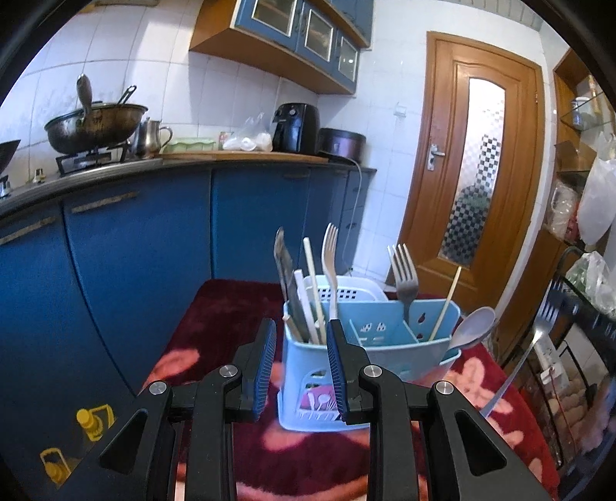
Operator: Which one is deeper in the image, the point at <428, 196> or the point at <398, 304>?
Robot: The point at <428, 196>.
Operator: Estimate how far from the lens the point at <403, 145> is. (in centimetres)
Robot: 132.2cm.
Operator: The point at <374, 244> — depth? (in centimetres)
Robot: 167.1cm.
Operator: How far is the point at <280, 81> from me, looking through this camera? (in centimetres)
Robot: 114.9cm.
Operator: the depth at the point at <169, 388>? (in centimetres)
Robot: 6.2cm.
